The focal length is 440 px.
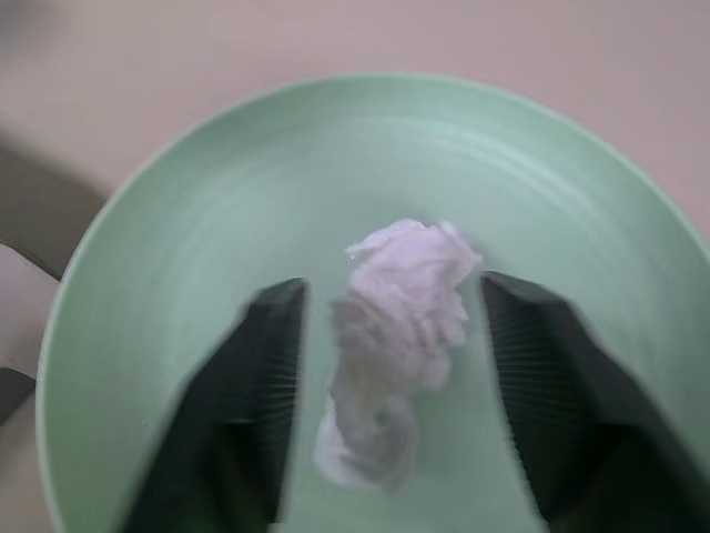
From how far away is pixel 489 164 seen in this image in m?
0.172

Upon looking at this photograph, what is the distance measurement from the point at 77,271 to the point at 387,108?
0.125 meters

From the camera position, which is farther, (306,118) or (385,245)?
(306,118)

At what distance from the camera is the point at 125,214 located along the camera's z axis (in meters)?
0.137

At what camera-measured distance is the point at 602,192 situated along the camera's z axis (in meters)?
0.155

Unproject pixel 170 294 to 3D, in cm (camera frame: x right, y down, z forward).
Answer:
(-6.0, 1.0, 14.5)

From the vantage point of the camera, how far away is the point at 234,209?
0.530ft

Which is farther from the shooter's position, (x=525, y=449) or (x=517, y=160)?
(x=517, y=160)

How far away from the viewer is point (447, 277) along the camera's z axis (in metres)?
0.131

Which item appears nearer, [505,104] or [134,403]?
[134,403]

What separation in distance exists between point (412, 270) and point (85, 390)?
0.095m

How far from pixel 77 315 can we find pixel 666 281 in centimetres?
18.0

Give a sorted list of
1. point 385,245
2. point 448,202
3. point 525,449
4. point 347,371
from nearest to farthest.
point 525,449, point 347,371, point 385,245, point 448,202

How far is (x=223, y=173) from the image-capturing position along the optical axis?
161 mm

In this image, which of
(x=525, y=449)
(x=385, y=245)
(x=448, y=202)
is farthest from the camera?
(x=448, y=202)

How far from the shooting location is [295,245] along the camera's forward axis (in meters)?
0.160

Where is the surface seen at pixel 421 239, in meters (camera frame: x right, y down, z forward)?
(0.021, -0.008, 0.132)

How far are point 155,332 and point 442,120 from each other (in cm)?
13.2

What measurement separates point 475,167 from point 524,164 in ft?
0.060

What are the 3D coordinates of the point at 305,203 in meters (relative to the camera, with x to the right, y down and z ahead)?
(-0.017, -0.024, 0.167)

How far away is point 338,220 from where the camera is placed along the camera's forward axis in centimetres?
16.5

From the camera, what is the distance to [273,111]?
0.164 m
